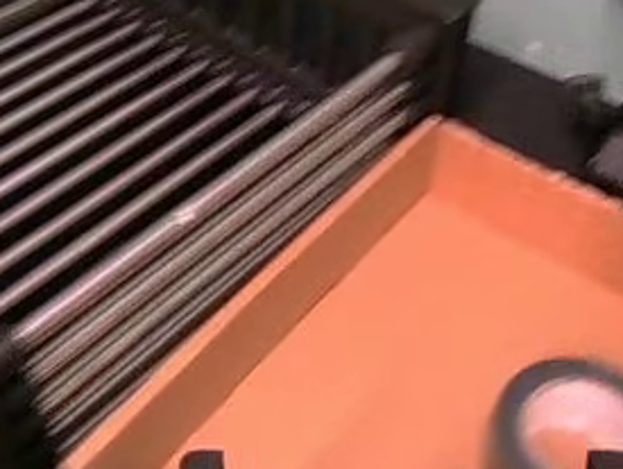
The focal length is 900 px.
### How far is the silver tape at [585, 433] from where the picture was taken?
Options: 15.8 centimetres | 4.3 centimetres | 8.2 centimetres | 30.3 centimetres
30.3 centimetres

### Estimate the camera's range to the spot at pixel [606, 374].
Options: 54.6 centimetres | 29.2 centimetres
29.2 centimetres

### Which object, the spot at pixel [542, 64] or the spot at pixel [302, 128], has more distance to the camera?
Options: the spot at pixel [542, 64] | the spot at pixel [302, 128]
the spot at pixel [542, 64]

### From where this photo was taken, how far away is the spot at pixel [429, 1]?
Options: 51.7 centimetres | 79.7 centimetres | 33.6 centimetres | 122.8 centimetres
33.6 centimetres

### How far back from the lens is the spot at pixel [318, 354]?
Options: 32.8 centimetres | 62.5 centimetres
32.8 centimetres

